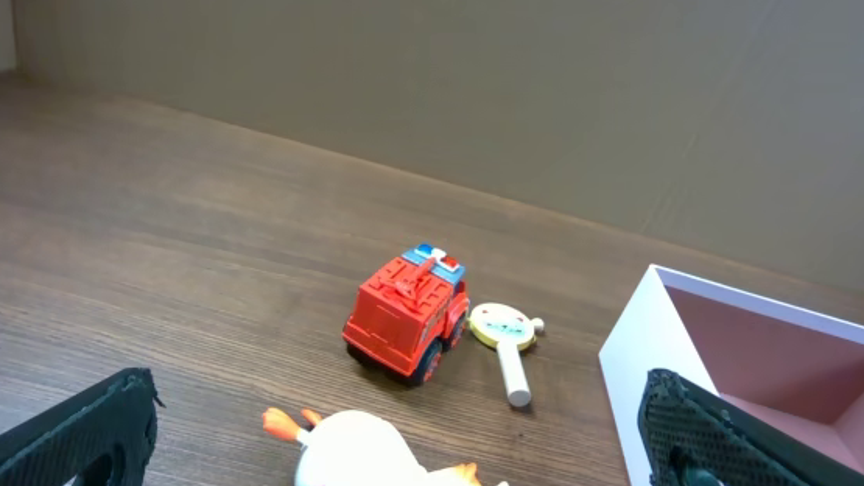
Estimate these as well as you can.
Question: Along the gripper's pointing direction, would the red toy at pixel (405, 323) lie beyond a 30cm advance? Yes or no?
Answer: no

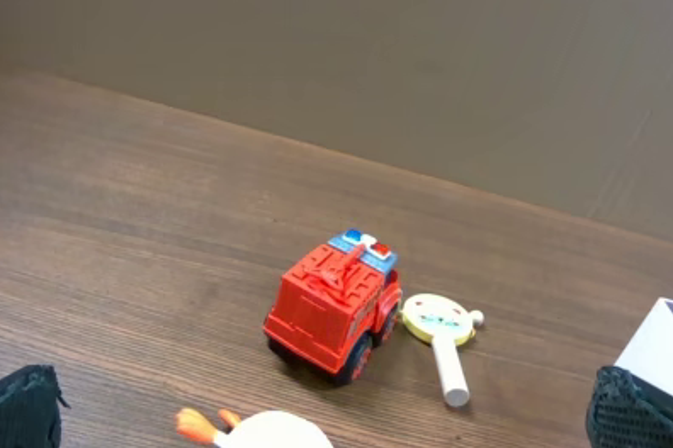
Question: Along the gripper's pointing direction, would the red toy at pixel (339, 296) lie beyond a 10cm advance? Yes or no?
Answer: yes

